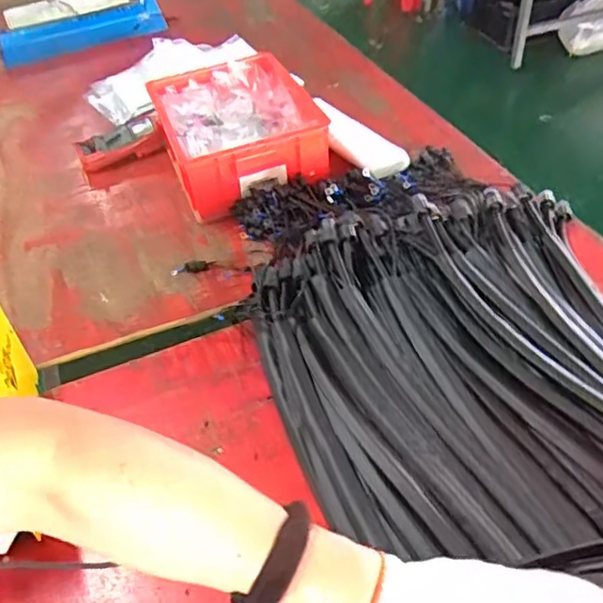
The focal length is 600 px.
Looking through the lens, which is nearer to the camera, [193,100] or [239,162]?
[239,162]

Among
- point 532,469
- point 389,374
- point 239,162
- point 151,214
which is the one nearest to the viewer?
point 532,469

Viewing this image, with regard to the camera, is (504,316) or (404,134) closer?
(504,316)

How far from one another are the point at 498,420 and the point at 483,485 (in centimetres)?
9.7

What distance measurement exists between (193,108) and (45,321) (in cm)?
57.8

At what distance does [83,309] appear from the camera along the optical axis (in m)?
1.012

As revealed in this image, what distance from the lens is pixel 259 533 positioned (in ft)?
1.274

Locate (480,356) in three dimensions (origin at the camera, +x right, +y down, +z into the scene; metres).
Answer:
(0.250, 0.077, 0.843)

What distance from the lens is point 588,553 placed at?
601mm

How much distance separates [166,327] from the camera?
3.243 ft

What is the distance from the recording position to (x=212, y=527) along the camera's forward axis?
1.237 feet

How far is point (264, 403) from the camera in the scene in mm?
858

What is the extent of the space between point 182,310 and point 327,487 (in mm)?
410

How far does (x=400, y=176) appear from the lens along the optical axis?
1.225 metres

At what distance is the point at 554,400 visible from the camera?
2.578 ft

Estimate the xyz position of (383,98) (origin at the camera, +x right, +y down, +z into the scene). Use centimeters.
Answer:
(20.8, -51.6, 154.8)

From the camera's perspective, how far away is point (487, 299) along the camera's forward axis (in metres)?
0.899

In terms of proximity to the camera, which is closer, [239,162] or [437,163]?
[239,162]

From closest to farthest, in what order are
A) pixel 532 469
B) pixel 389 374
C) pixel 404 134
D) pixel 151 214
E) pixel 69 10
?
pixel 532 469
pixel 389 374
pixel 151 214
pixel 404 134
pixel 69 10

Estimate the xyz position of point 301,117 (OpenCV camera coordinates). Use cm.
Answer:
(-0.2, -39.0, 128.7)

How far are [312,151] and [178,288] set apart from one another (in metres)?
0.369

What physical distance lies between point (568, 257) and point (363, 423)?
43.7 cm

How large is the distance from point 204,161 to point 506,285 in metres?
0.572
